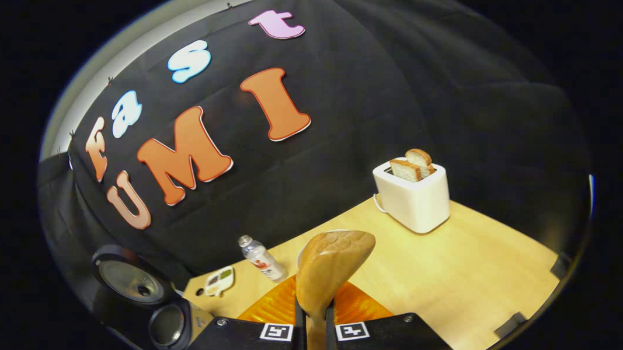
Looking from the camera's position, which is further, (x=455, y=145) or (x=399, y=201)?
(x=455, y=145)

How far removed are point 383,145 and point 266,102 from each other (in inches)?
18.53

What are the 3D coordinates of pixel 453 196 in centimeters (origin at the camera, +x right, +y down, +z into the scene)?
(65.1, 9.8, 67.4)

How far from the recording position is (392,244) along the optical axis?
0.41 metres

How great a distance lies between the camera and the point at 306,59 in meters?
0.58

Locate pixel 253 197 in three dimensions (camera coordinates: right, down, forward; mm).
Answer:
(-217, 92, 667)

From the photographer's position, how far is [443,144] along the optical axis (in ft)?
2.08

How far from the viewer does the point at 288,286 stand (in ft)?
0.34

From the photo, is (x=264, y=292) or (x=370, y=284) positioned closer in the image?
(x=370, y=284)

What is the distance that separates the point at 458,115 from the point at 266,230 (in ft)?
2.99

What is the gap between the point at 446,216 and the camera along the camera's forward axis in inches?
13.92

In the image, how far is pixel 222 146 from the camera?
2.001 ft

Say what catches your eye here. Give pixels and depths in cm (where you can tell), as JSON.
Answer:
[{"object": "spoon bowl", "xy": [330, 265], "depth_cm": 7.7}, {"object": "cooker", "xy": [166, 323]}, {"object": "small dish", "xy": [219, 280], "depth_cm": 55.3}]

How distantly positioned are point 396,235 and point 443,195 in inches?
6.99

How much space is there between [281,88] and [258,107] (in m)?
0.11

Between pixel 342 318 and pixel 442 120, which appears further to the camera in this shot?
pixel 442 120

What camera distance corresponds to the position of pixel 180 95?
0.54 metres

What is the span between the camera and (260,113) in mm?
606
